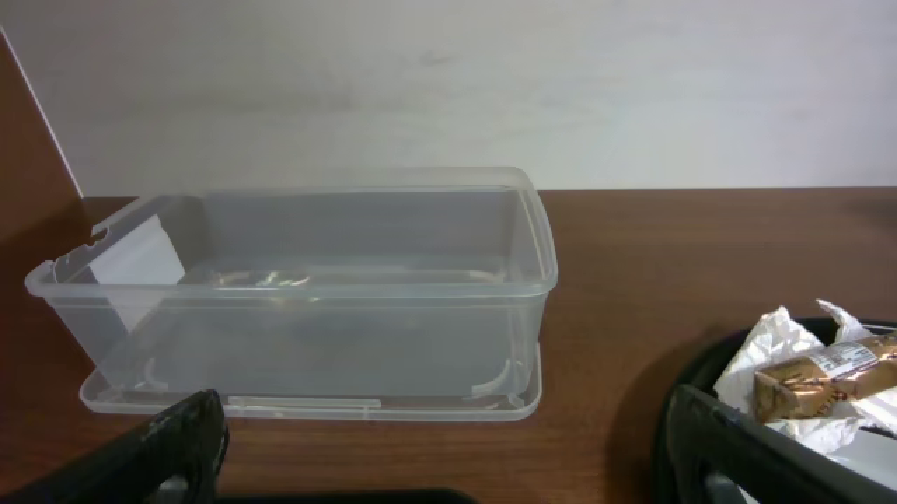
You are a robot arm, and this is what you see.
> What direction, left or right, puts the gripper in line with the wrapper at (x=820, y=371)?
right
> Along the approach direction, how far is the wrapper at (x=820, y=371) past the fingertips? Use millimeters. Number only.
145
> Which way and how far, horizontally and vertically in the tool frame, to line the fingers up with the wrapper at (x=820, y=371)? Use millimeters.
226 right and 113 down
